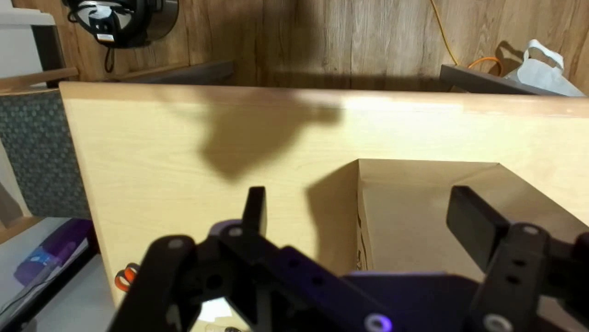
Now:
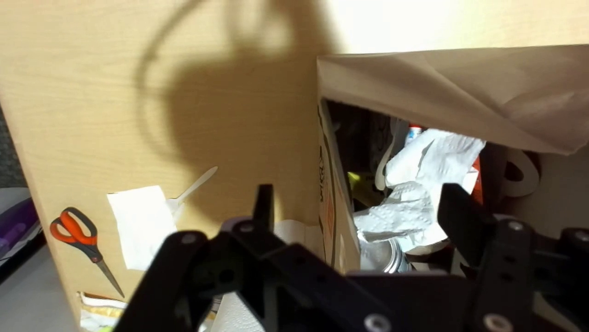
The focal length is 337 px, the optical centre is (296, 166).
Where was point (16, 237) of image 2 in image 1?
[67, 255]
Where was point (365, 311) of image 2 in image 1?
on the gripper
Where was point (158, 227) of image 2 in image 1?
hidden
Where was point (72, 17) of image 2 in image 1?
[149, 116]
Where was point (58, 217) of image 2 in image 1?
[121, 270]
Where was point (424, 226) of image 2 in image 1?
out of view
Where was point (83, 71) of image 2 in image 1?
[154, 158]
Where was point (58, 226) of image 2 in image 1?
[120, 277]
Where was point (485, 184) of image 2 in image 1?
hidden
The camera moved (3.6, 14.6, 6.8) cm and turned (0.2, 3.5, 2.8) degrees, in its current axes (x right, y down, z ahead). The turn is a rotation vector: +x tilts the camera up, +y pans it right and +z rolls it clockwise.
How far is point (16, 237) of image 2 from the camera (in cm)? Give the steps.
Match in image 1: (67, 255)
Lens distortion: small
Without the rotation = (67, 255) rotated by (-0.2, -3.5, -2.8) degrees = (40, 272)
Shift in y = 272 - 237 = 35 px
Pixels from centre = 272 - 166 = 106 px
Depth = (focal length · move down - pixels from centre · move ahead) / shift = (337 · 14.6 - 106 · 6.8) / 35 = (4920.2 - 720.8) / 35 = 4199.4 / 35 = 120.0 cm
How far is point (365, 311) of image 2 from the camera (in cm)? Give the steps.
Match in image 1: it moves with the camera, so can't triangulate
Estimated depth ≈ 7.3 cm
